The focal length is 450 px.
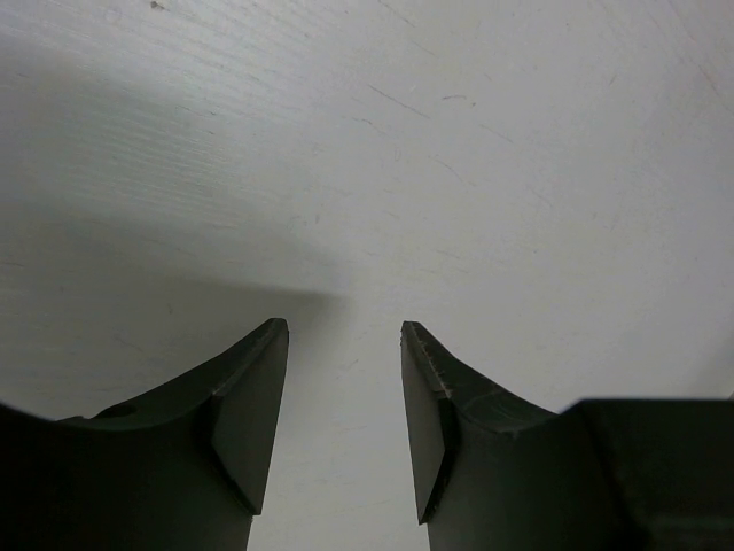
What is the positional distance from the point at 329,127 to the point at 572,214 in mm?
152

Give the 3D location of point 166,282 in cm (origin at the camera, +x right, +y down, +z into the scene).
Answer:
(-6.0, 0.1, 14.0)

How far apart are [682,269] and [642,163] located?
143mm

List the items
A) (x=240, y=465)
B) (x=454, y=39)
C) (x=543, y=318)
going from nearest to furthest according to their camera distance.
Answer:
(x=240, y=465)
(x=454, y=39)
(x=543, y=318)

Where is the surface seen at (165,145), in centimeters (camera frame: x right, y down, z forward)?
(-5.3, -3.7, 12.2)

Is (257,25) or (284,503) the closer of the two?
(257,25)

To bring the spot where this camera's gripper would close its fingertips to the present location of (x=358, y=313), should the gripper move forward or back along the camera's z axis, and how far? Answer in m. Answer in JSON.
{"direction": "forward", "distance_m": 0.039}

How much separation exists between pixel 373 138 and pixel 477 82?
0.047m

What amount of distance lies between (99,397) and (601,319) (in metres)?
0.300

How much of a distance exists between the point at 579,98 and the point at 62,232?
0.670 feet

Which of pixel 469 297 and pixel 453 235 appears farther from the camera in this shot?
pixel 469 297

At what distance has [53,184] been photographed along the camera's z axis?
0.371ft

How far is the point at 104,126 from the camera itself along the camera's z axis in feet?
0.371

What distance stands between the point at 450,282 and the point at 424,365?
11.2cm

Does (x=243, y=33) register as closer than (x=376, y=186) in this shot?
Yes

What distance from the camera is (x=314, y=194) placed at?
152 mm

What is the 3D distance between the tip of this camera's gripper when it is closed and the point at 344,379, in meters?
0.060

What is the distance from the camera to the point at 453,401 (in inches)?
3.17

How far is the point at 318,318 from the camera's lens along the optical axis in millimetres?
179

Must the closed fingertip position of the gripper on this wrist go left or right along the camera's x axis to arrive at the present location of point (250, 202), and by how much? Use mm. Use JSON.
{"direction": "left", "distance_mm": 29}

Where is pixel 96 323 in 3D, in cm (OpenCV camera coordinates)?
(-7.9, 1.3, 13.5)

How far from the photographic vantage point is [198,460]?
0.238 ft

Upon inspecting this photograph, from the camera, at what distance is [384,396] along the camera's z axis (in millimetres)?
223

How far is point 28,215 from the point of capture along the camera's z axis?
0.113m

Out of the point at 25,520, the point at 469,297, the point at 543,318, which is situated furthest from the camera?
the point at 543,318

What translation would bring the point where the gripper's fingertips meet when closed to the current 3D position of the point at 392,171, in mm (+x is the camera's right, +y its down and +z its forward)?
(18, -56, 15)

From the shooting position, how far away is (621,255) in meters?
0.280
